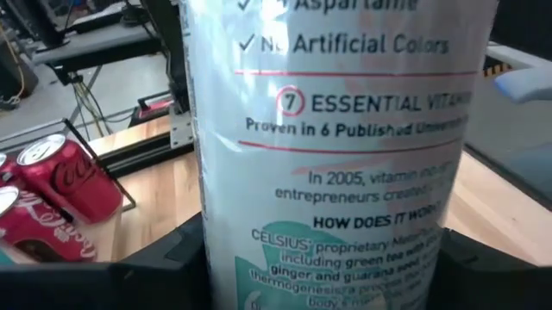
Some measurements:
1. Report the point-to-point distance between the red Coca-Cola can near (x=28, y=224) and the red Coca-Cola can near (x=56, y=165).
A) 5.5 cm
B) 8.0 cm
B
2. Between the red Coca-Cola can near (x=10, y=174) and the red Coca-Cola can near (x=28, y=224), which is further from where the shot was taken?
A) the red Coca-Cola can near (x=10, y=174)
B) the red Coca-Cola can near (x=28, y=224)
A
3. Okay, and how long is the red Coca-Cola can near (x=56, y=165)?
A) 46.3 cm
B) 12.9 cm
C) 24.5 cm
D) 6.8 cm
B
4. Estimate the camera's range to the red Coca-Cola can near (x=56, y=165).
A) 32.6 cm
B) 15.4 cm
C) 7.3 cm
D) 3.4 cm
A
